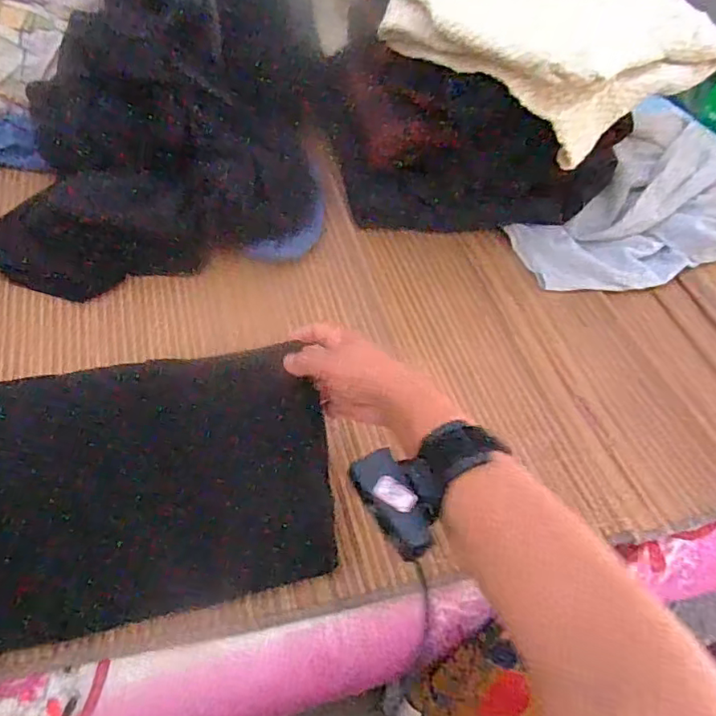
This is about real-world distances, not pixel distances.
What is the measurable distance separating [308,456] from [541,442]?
24.8 cm

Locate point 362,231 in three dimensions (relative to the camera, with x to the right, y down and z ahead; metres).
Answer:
(0.000, -0.156, 0.694)

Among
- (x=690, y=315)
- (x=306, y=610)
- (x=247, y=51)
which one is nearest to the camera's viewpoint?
(x=306, y=610)

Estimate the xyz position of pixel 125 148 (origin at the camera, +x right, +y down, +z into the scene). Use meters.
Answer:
(-0.262, -0.235, 0.594)

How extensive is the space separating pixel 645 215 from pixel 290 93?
46.5 cm

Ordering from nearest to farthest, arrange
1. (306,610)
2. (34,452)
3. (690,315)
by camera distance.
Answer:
(34,452) → (306,610) → (690,315)

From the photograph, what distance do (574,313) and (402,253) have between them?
212mm

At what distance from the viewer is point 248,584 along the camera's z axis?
0.452 m

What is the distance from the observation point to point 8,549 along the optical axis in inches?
15.53

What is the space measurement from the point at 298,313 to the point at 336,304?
4.4 centimetres

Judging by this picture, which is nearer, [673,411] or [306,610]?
[306,610]

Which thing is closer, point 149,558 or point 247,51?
point 149,558

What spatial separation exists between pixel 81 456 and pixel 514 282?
1.709ft

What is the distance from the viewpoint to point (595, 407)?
62.8 cm

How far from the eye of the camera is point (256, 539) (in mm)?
460

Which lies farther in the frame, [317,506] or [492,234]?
[492,234]

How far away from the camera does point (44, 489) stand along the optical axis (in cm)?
41.0

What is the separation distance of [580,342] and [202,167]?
1.553 ft

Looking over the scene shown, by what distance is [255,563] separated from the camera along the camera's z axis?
457 millimetres

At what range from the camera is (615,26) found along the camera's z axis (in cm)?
56.8

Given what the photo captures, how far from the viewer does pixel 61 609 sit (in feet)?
1.324

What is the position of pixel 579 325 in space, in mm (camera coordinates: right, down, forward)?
(250, -38, 686)

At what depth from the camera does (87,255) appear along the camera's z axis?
1.899 feet
